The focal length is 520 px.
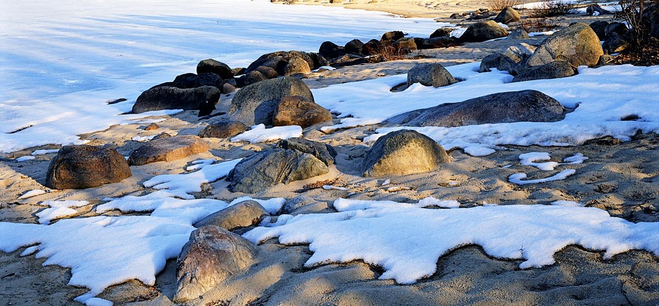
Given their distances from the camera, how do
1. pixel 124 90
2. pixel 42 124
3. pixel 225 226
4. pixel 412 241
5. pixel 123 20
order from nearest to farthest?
pixel 412 241
pixel 225 226
pixel 42 124
pixel 124 90
pixel 123 20

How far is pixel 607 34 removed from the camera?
33.6ft

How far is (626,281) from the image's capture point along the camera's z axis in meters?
2.17

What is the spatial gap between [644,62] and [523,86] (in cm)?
184

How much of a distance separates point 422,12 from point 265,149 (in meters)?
26.7

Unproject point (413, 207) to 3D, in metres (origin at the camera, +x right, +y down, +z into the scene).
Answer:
(0.54, 0.35, 3.36)

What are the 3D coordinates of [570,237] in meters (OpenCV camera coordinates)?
(1.21, 0.42, 2.63)

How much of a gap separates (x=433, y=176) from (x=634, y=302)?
7.15 ft

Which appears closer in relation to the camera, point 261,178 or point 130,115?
point 261,178

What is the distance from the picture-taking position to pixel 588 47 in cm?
791

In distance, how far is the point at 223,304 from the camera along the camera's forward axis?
8.18 ft

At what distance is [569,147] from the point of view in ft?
14.7

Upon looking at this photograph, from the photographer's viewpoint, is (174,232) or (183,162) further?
(183,162)

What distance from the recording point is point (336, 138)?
229 inches

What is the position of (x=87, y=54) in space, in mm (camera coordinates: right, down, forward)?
(-7605, -3090, 16484)

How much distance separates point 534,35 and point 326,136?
34.7 ft

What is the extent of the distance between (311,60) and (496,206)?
9957 mm

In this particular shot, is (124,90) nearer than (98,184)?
No

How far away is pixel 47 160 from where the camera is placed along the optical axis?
6.23 metres

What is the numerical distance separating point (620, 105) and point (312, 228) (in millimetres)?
3840

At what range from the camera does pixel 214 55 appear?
1583 cm

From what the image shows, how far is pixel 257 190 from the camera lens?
14.0 feet

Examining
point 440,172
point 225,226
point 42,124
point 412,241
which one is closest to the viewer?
point 412,241
